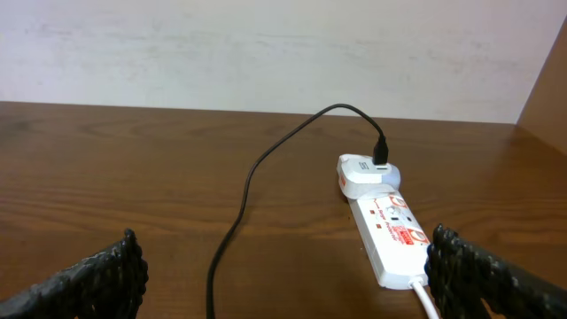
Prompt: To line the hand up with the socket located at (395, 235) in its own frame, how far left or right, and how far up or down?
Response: right 11.4 centimetres, down 11.9 centimetres

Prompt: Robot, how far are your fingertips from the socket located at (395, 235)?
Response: about 22.9 centimetres

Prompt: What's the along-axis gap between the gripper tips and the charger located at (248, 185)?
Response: about 26.2 centimetres

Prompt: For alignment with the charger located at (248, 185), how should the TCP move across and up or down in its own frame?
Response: left 4.5 centimetres, down 12.1 centimetres

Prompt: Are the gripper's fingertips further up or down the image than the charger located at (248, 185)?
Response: down

